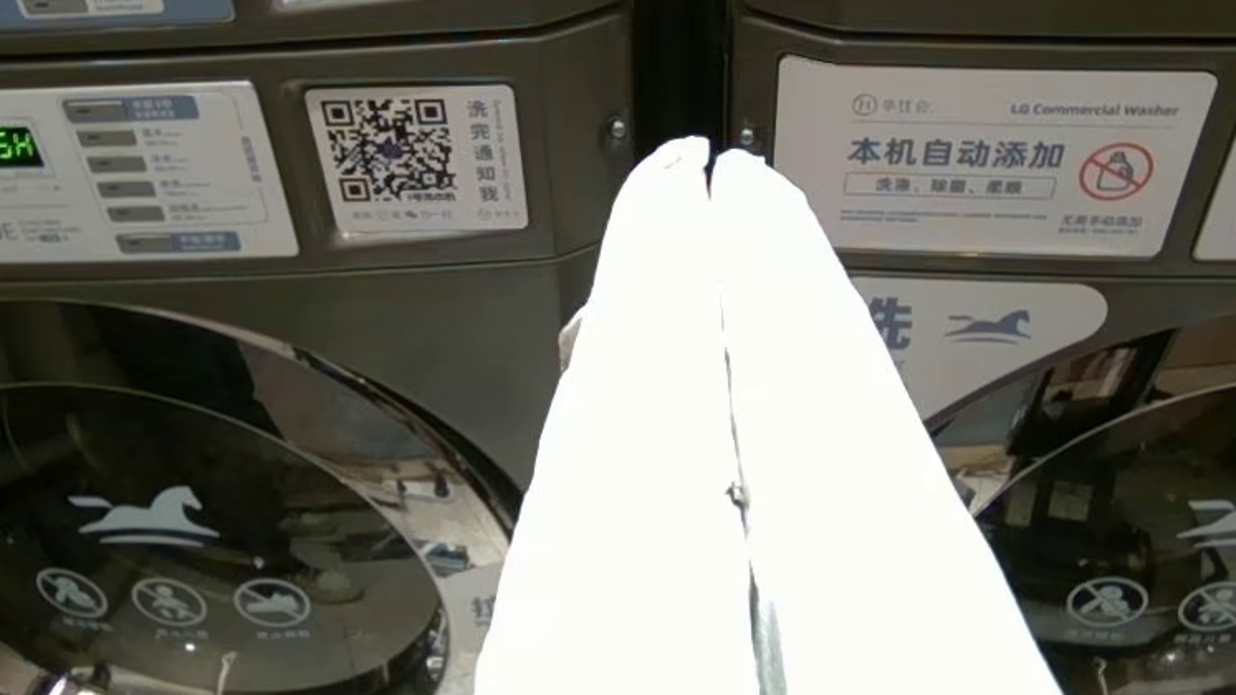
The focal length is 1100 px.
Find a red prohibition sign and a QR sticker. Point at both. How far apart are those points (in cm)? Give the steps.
Red prohibition sign: at (1117, 164), depth ≈ 52.3 cm
QR sticker: at (419, 144), depth ≈ 54.8 cm
Offset across the image ≈ 34.0 cm
Depth offset = 54.8 − 52.3 = 2.5 cm
Distance = √(offset across the image² + depth offset²) = √(34.0² + 2.5²) = 34.1 cm
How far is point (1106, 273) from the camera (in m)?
0.57
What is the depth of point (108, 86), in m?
0.52
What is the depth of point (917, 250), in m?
0.57
